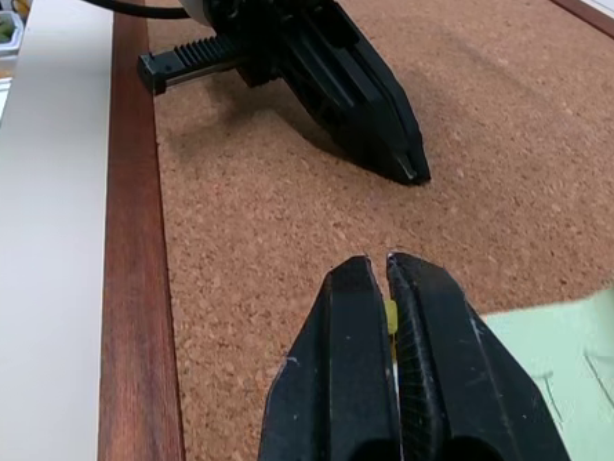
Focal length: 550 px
Input: Give the depth of point (203, 406) relative to the camera. [millimetres]
Output: 129 millimetres
Input: Is point (131, 228) out past 300 millimetres from the camera?
Output: no
Input: Tell me how far into the scene point (309, 222) sits, measured from the camera. [millimetres]
Output: 177 millimetres
Input: What's the depth of point (304, 273) in this frame (millimetres)?
Output: 161 millimetres
Input: checking depth order, point (381, 233) or point (246, 94) nearer the camera?
Output: point (381, 233)
Input: Estimate the camera's range to point (231, 242). [millimetres]
Output: 170 millimetres
Input: Quick check: how far is point (309, 222) from point (203, 406) (millimetres)?
Output: 71 millimetres
Input: Roughly how far is point (131, 228) from point (246, 94) in the actual scene (millimetres)?
Output: 95 millimetres
